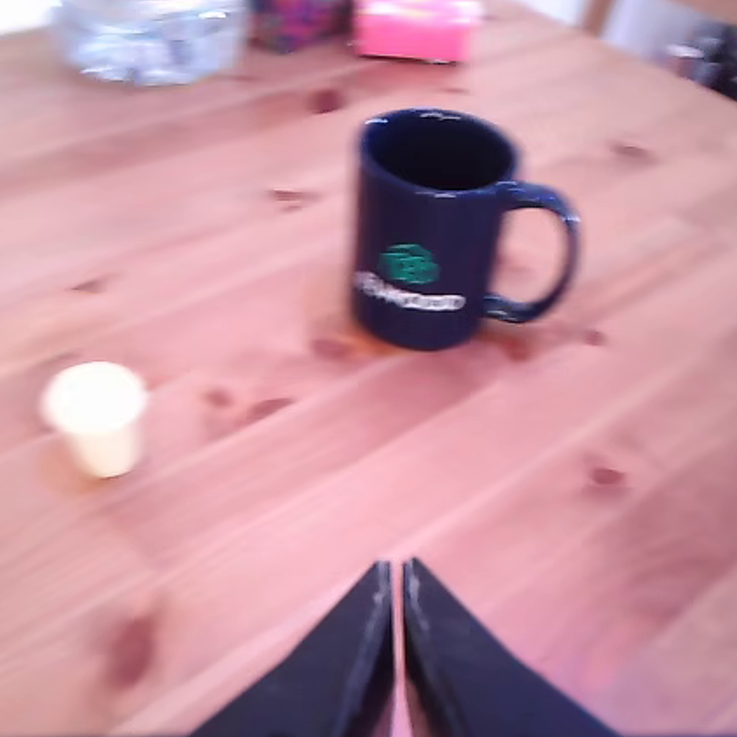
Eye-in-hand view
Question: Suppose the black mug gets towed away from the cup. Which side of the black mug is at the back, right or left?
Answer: left

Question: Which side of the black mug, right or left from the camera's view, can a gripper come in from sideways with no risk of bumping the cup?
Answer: right

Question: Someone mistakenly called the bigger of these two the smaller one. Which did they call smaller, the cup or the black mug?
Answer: the black mug

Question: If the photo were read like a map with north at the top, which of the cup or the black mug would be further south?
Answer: the cup

